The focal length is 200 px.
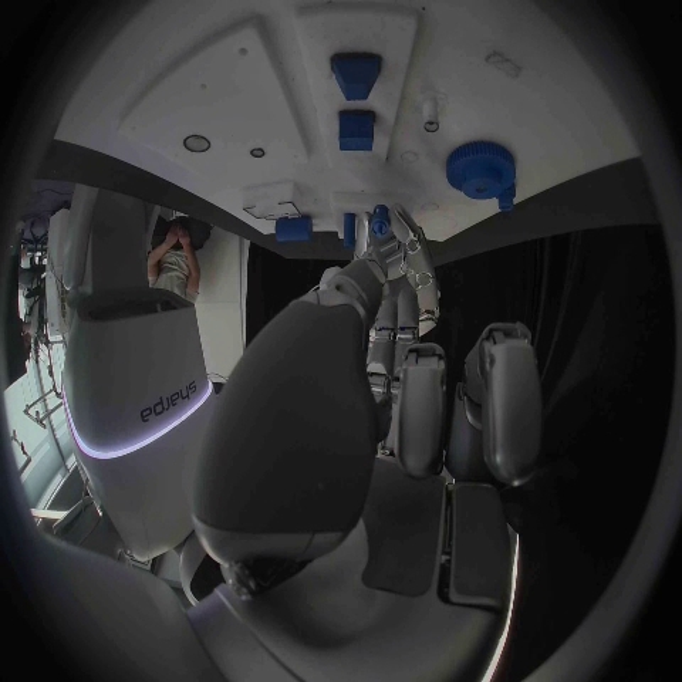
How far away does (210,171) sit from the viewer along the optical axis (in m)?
0.127

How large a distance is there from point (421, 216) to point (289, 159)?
17.2 cm

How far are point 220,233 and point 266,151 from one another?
2046 mm

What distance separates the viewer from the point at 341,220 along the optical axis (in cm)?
25.1

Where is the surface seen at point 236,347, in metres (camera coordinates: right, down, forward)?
(-1.100, 0.050, 1.810)

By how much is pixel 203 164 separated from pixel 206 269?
2.147 metres

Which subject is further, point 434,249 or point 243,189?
point 434,249

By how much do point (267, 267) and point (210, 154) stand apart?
5.675ft

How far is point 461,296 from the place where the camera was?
50.24 inches

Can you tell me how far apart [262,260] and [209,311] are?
78.6 cm

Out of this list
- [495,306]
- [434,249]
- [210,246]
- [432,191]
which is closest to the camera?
[432,191]

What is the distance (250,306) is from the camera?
172.1 centimetres

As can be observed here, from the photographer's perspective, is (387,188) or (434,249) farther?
(434,249)

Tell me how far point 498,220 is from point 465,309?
1.272 m

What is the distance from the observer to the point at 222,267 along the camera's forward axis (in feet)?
5.542

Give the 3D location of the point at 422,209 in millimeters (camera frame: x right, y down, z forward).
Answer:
(96, -128, 201)

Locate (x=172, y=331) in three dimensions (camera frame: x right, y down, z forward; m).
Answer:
(-0.252, -0.011, 0.219)

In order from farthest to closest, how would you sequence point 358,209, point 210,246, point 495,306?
point 210,246
point 495,306
point 358,209

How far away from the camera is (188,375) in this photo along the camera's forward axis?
24.7cm

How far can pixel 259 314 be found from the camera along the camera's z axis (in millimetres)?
1735

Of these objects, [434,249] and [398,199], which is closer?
[398,199]

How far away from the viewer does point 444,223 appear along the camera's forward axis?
0.745ft

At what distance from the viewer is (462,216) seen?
19.3 cm
